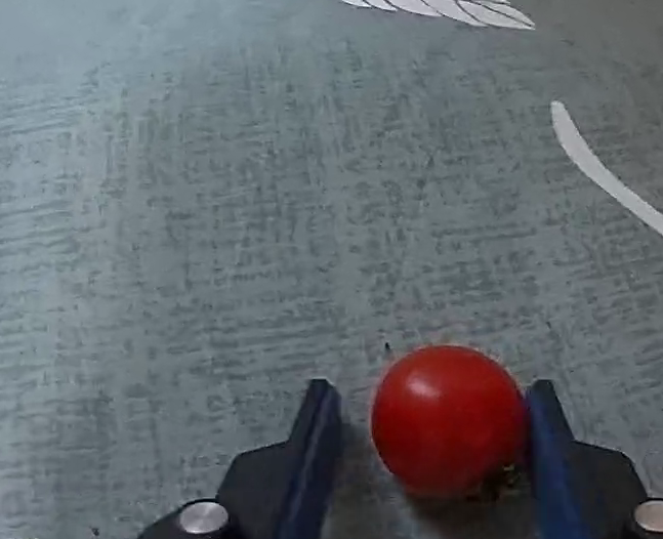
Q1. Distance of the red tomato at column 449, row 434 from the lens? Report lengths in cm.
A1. 10.6 cm

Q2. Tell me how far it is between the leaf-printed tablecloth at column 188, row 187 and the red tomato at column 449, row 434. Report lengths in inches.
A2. 3.8 in

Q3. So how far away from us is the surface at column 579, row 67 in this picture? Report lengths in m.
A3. 0.191 m

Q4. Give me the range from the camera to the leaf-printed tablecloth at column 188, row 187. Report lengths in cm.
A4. 16.3 cm

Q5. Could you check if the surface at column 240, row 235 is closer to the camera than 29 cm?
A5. Yes

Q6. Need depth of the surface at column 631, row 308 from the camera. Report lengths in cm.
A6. 14.1 cm

